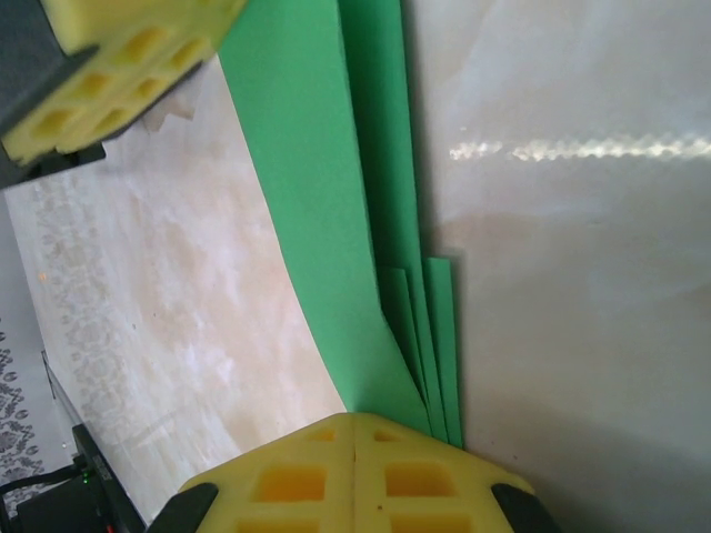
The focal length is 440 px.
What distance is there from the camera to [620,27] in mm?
46

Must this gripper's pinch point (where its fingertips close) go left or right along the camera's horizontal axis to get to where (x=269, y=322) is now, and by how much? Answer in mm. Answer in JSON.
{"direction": "left", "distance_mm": 23}

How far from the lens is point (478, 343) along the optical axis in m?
0.068

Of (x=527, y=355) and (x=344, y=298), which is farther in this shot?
(x=344, y=298)

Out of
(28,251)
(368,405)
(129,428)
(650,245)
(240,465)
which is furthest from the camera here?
(28,251)

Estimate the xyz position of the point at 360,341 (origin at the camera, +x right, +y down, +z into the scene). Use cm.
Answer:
(0.1, 1.3, 8.4)

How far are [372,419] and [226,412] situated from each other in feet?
0.275

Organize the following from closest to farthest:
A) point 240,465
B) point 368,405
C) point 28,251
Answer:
1. point 240,465
2. point 368,405
3. point 28,251

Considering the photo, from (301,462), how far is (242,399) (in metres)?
0.074

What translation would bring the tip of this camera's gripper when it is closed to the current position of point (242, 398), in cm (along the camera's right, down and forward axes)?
(-3.7, 0.5, 4.5)

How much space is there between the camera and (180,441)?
0.654 feet

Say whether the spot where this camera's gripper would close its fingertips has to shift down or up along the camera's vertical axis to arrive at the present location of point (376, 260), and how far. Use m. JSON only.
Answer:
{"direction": "up", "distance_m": 0.037}

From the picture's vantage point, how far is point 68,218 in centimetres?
26.8

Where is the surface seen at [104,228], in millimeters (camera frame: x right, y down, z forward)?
(-122, -21, 211)

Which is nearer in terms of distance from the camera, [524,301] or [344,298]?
[524,301]

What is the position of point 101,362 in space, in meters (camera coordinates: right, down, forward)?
(-0.171, 0.061, 0.292)

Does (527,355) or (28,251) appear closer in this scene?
(527,355)

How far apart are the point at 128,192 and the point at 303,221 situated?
12.0 cm

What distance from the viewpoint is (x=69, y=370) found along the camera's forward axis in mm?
419

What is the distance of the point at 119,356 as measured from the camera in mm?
250

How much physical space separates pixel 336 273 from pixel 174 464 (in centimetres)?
18.5

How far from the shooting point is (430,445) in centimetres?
7.5

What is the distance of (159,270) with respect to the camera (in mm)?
167

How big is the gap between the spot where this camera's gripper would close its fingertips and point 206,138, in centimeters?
8.5

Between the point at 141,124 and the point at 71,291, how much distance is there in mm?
225

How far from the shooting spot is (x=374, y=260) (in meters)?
0.076

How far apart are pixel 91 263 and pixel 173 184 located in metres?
0.145
